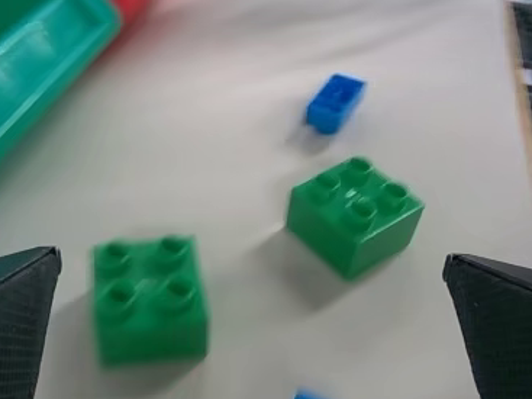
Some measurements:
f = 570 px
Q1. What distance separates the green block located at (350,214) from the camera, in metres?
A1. approx. 0.186m

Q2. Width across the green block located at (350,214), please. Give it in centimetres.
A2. approx. 3.8cm

